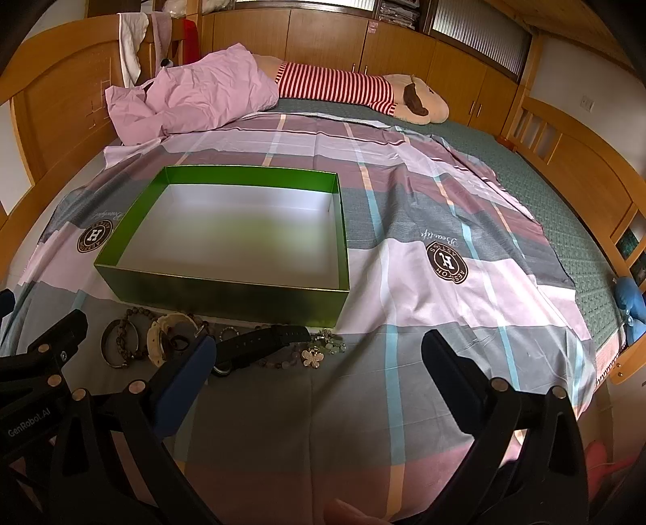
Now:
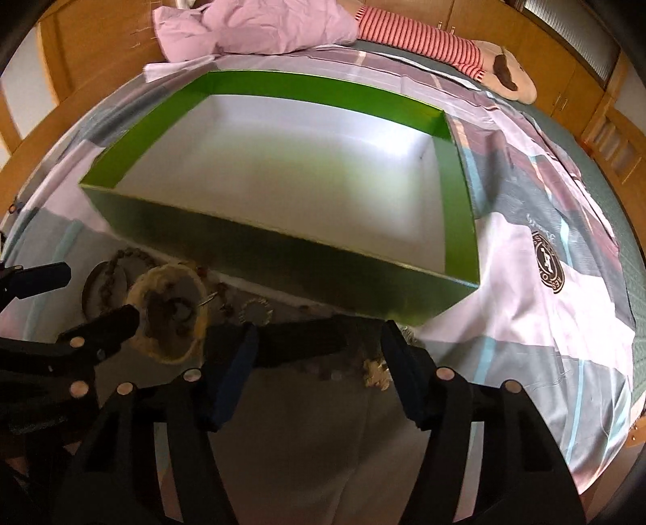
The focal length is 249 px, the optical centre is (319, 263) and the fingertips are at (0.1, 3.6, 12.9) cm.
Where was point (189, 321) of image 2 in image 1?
[186, 350]
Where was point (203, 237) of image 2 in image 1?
[185, 293]
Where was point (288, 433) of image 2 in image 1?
[263, 406]
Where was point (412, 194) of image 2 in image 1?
[322, 239]
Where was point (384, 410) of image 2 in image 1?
[320, 382]
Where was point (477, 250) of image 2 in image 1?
[345, 272]
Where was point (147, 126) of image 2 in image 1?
[133, 216]
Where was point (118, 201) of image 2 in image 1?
[121, 274]
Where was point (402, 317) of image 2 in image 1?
[321, 323]
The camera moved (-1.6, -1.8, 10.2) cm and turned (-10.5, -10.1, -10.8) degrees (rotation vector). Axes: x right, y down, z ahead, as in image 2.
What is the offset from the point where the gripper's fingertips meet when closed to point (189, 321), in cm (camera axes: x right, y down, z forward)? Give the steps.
Same point in image 1: (186, 350)
Lens distortion: too large to triangulate
Estimated depth ≈ 15.1 cm
Right of the camera ≈ -8.9 cm
Down from the camera ≈ 4.0 cm
Offset = (right, down, depth) - fingertips = (-8.9, 4.0, 15.1) - (0.1, 3.6, 12.9) = (-9.0, 0.4, 2.2) cm
Is that point where the fingertips would close? no
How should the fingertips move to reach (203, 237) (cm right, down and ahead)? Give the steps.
Same point in image 1: (185, 293)
Lens distortion: too large to triangulate
Estimated depth ≈ 12.9 cm
Right of the camera ≈ -6.5 cm
Down from the camera ≈ -1.4 cm
Offset = (right, down, depth) - fingertips = (-6.5, -1.4, 12.9) - (0.1, 3.6, 12.9) = (-6.6, -5.0, 0.0) cm
Is that point where the fingertips would close? no
